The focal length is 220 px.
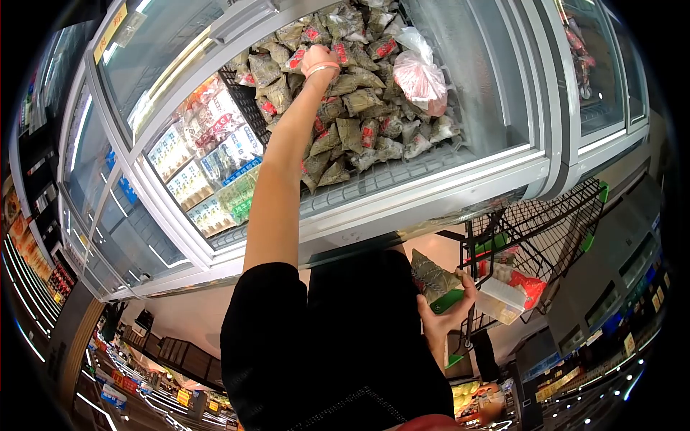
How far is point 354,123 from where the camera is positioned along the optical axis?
54.1 centimetres

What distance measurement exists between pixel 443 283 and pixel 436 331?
0.089m

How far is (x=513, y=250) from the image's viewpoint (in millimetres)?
509

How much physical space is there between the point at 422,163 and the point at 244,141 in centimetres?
49.1

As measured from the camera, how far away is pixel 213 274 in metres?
0.433

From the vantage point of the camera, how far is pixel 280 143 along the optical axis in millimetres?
276

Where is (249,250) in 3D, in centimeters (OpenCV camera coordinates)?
(-9.9, 3.8, 22.4)

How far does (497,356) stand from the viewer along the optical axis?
357.6 centimetres

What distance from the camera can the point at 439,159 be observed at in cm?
51.2

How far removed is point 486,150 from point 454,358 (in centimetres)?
71.1

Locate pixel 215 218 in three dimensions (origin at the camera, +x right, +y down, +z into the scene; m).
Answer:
(-0.472, 0.014, 0.737)

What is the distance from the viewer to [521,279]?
443 millimetres

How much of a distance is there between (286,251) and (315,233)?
0.121 metres

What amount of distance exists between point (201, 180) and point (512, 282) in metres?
1.027

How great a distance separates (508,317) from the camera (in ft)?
1.591

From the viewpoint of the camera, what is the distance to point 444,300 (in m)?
0.361

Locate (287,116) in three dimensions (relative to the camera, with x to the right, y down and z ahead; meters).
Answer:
(-0.078, -0.145, 0.295)
